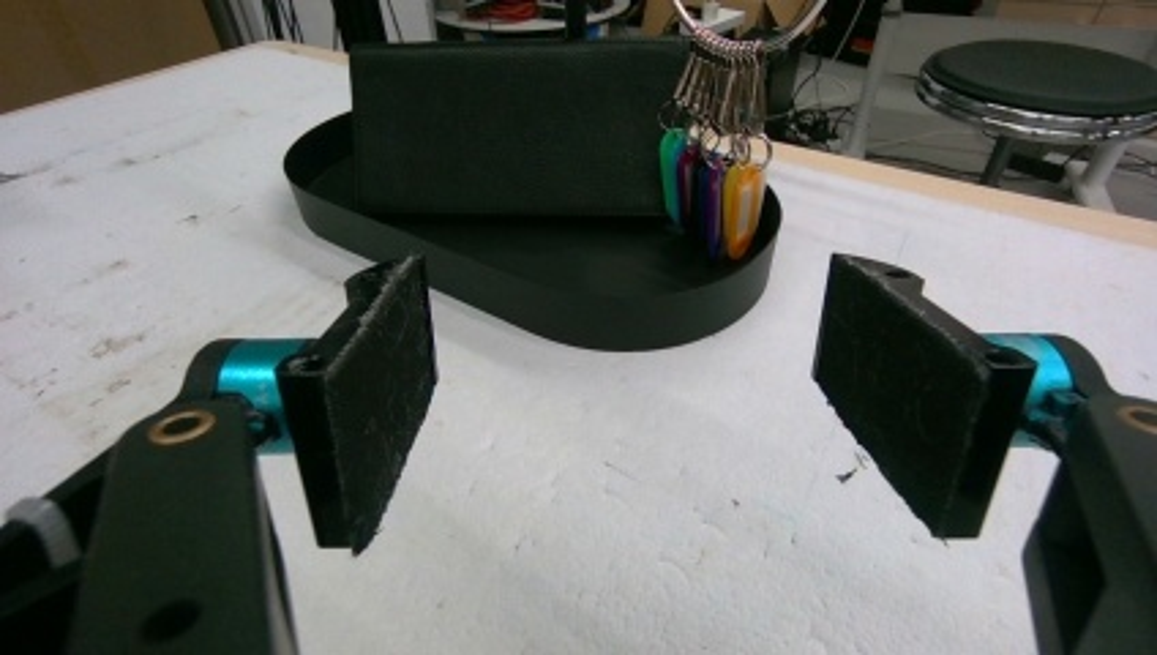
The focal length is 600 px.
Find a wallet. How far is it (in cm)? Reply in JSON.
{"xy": [508, 129], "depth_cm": 32.2}
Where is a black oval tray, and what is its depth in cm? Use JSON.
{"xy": [656, 307], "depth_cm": 24.0}
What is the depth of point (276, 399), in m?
0.082
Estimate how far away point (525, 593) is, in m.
0.176
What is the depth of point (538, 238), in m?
0.326
